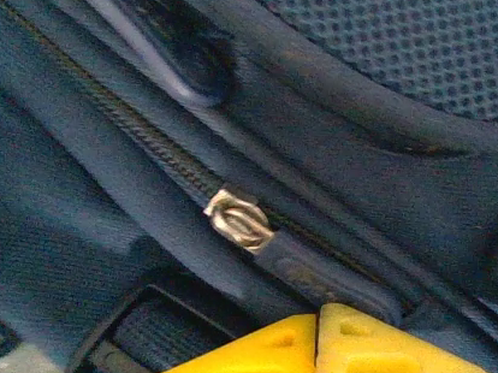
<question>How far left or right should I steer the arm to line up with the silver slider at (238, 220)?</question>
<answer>It comes to 1.6 cm to the left.</answer>
